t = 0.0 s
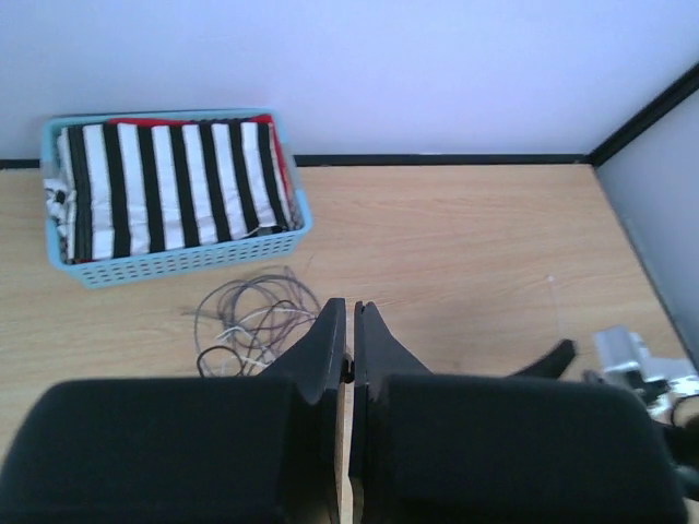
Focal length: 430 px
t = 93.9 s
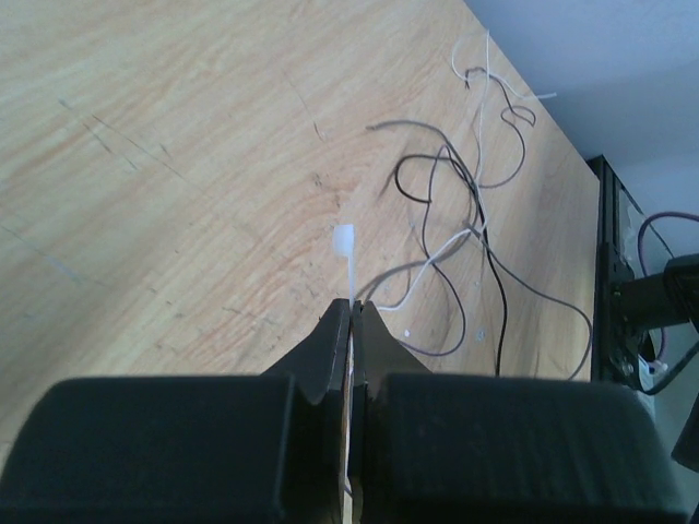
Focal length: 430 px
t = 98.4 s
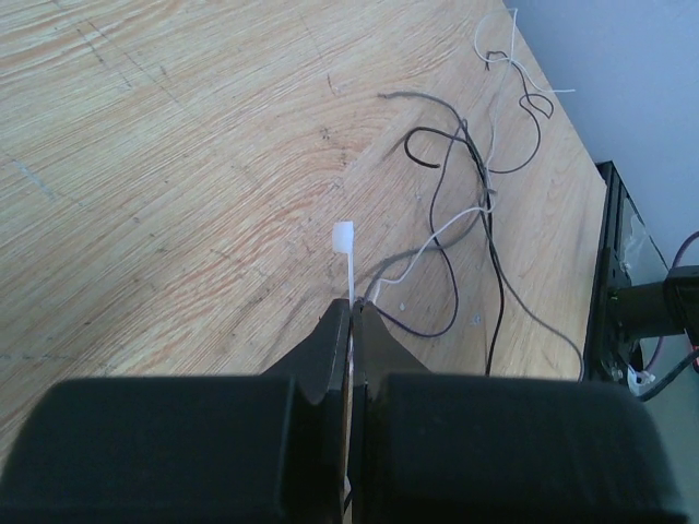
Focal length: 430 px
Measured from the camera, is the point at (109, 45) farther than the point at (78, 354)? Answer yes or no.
yes
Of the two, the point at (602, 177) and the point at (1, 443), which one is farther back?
point at (602, 177)
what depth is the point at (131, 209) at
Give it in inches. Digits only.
7.4
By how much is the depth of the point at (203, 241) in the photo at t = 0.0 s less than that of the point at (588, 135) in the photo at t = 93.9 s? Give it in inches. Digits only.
7.6
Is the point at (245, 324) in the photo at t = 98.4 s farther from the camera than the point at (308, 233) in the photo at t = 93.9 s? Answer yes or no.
no
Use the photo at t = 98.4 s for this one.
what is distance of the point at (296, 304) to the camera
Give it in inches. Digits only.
9.1
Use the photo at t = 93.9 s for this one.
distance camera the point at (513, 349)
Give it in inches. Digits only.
14.8
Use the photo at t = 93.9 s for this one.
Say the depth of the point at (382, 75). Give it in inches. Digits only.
15.6
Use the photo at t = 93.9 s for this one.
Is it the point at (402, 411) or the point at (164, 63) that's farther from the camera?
point at (164, 63)
